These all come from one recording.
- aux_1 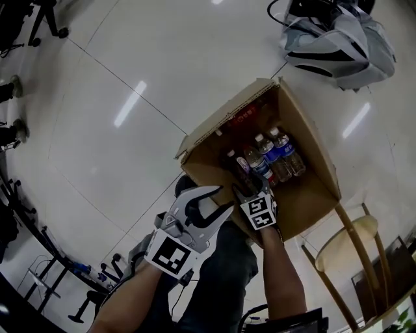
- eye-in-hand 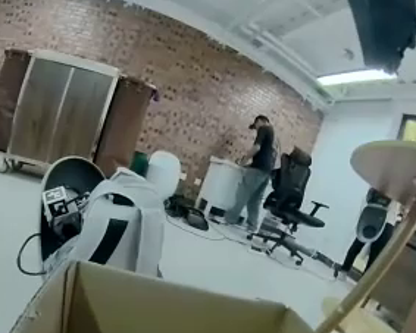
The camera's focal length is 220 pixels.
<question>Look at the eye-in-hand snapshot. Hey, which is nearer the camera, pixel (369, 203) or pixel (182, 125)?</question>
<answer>When pixel (369, 203) and pixel (182, 125) are compared by distance to the camera, the closer is pixel (369, 203).</answer>
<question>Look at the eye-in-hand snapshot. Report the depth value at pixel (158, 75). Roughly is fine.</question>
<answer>Seen from the camera, pixel (158, 75) lies at a depth of 312 cm.</answer>
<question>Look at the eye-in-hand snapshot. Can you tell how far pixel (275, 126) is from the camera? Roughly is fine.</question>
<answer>Pixel (275, 126) has a depth from the camera of 391 cm.</answer>
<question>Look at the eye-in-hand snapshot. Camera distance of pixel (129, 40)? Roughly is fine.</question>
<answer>The camera is separated from pixel (129, 40) by 293 cm.</answer>
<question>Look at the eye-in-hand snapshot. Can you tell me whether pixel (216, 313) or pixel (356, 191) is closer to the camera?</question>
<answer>Looking at pixel (216, 313) and pixel (356, 191), what sits nearer the lens is pixel (216, 313).</answer>
